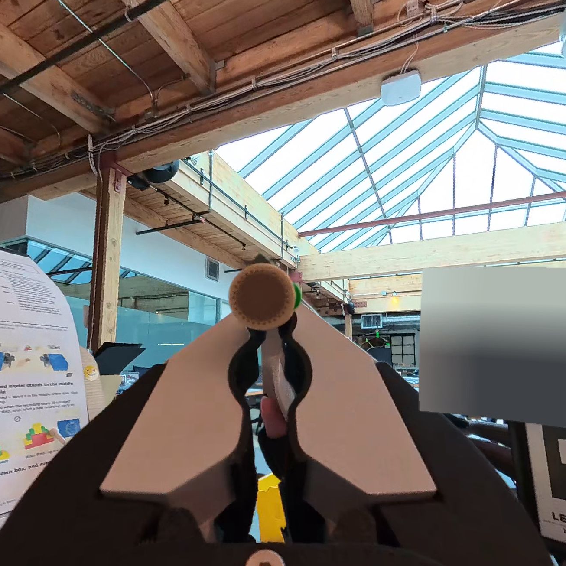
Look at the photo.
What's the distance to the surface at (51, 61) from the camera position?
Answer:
Roughly 252.1 centimetres
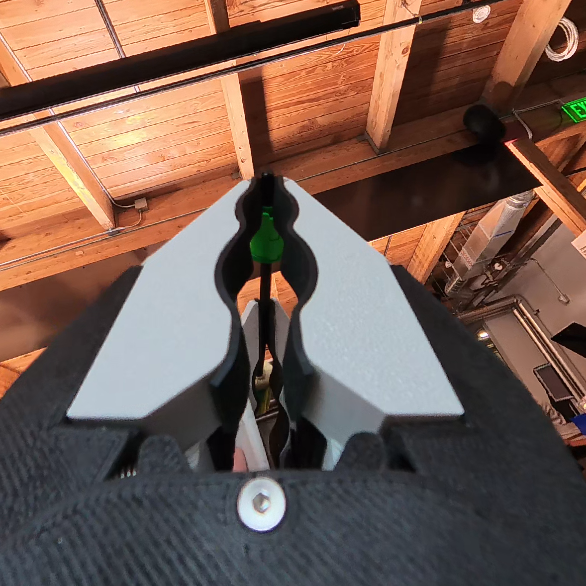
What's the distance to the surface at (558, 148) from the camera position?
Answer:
Roughly 455.7 centimetres
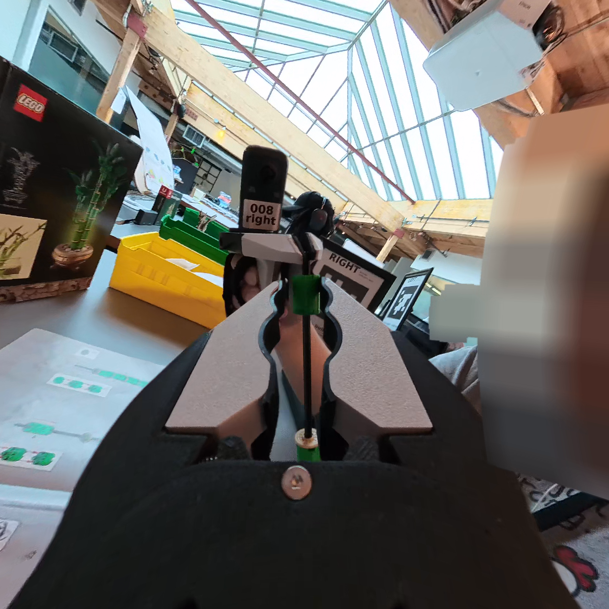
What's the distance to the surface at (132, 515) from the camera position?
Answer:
Roughly 4.6 centimetres
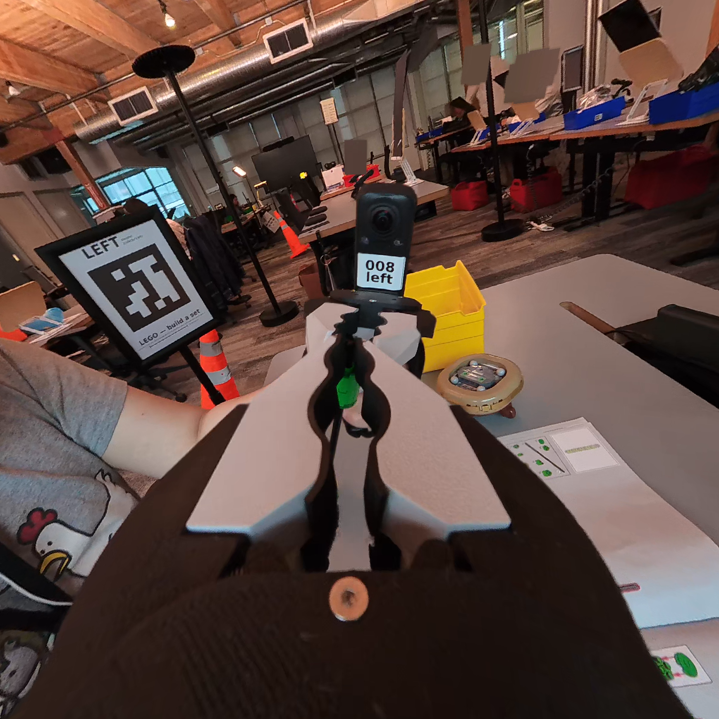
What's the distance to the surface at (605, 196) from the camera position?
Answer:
Roughly 261.8 centimetres
